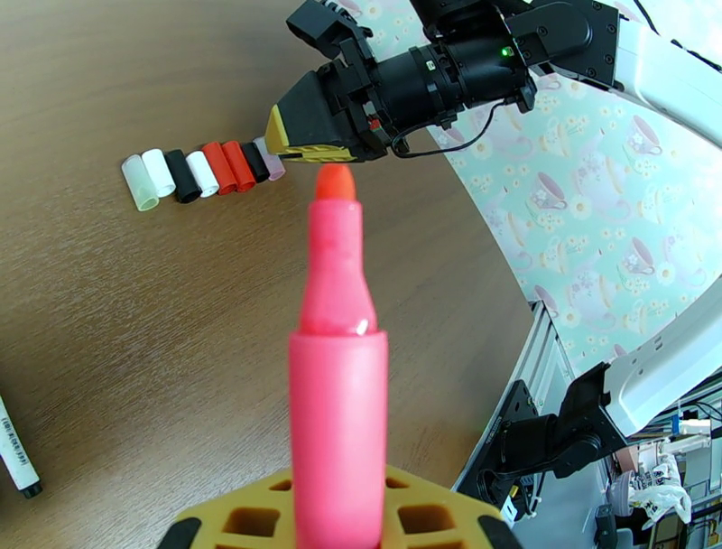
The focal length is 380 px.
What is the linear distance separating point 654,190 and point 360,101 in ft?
1.62

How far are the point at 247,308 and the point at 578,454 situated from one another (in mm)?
304

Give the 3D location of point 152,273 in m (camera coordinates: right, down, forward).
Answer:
(-0.114, -0.008, 0.207)

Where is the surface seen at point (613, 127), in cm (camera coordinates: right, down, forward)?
(40.6, -23.8, 41.7)

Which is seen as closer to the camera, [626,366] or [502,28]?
[502,28]

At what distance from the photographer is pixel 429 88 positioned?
220 mm

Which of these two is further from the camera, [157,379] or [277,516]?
[157,379]

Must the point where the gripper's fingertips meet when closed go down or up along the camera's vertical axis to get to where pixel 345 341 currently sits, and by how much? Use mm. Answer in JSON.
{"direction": "up", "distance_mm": 41}

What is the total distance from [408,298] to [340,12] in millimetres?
259

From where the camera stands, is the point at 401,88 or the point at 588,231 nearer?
the point at 401,88

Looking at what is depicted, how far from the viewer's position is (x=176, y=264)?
0.720 feet

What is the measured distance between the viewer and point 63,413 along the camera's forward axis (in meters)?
0.14

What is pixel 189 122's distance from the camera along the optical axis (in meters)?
0.26

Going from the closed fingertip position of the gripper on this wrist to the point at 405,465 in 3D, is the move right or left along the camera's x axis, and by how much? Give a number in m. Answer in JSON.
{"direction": "right", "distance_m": 0.047}

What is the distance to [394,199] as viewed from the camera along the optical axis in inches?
15.57

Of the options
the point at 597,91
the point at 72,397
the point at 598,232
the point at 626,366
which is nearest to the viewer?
the point at 72,397

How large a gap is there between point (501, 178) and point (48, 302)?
0.61m

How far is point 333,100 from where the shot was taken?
0.24 m

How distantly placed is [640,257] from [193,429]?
0.63m

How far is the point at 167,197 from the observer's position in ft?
0.75

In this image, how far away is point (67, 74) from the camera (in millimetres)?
197

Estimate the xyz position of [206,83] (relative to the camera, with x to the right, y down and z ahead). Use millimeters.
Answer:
(-122, -180, 286)

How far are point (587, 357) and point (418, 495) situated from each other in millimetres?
648

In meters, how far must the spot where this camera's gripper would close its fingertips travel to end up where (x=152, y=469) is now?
0.14

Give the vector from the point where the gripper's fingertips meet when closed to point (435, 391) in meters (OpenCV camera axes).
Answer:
(0.080, 0.046, 0.237)

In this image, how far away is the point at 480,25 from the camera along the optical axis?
0.644 feet

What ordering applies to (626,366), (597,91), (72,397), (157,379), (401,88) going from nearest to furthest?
(72,397) → (157,379) → (401,88) → (626,366) → (597,91)
